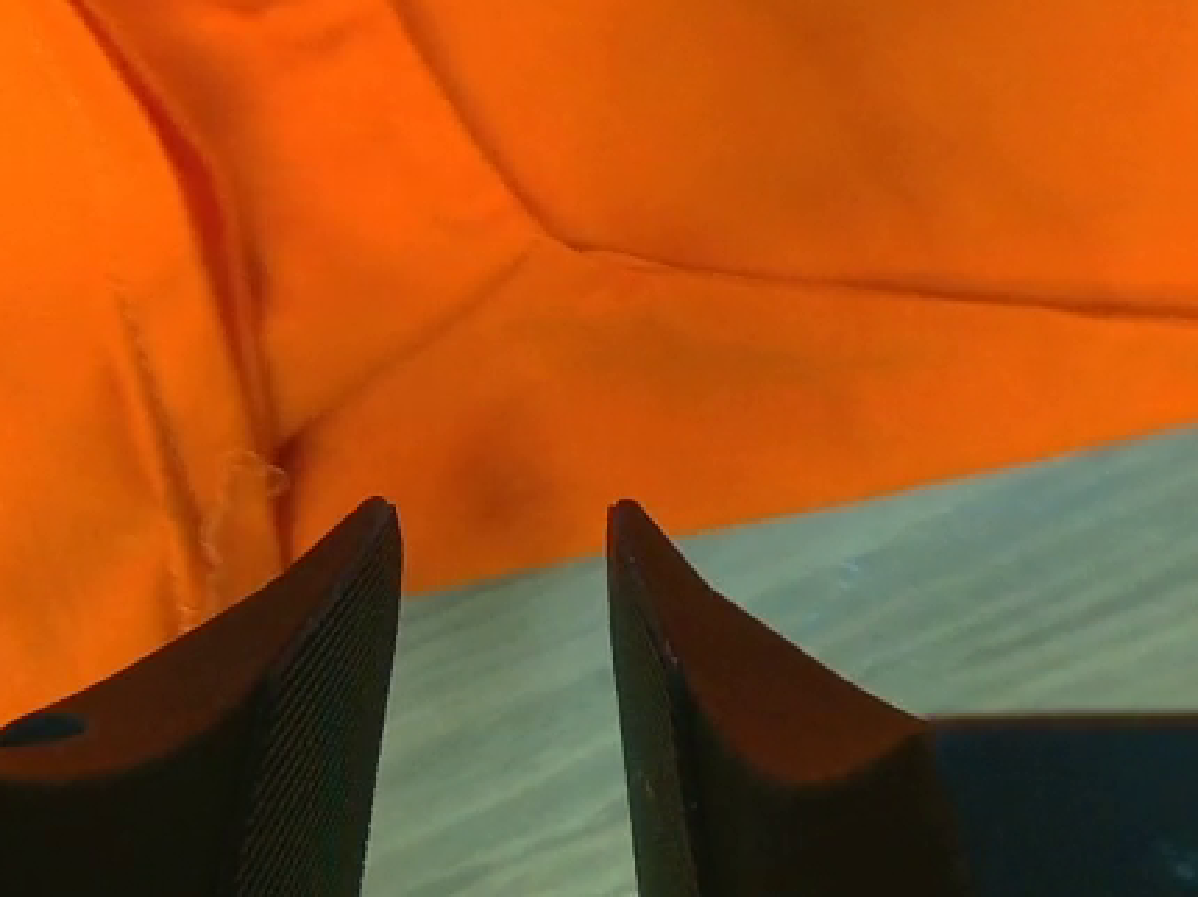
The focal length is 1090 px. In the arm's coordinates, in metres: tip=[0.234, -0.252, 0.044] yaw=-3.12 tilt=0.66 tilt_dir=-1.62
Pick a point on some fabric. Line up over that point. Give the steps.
Fabric: at (204, 129)
Where the gripper would land: (497, 448)
Error right in the picture ≈ -0.042 m
Error up in the picture ≈ 0.051 m
Picture right, in the arm's axes = (cos(yaw), sin(yaw)) = (cos(-3.12), sin(-3.12)) = (-1.000, -0.022)
Picture up, in the arm's axes = (-sin(yaw), cos(yaw)) = (0.022, -1.000)
Move = error right × picture right + error up × picture up = -0.042 × (-1.000, -0.022) + 0.051 × (0.022, -1.000) = (0.043, -0.050) m
Goal = tip + move = (0.234, -0.252) + (0.043, -0.050) = (0.277, -0.302) m
Length of the move = √(0.043² + (-0.050)²) = 0.066 m
Lined up to begin with (within 0.02 m)? 0.066 ≥ 0.02, so no
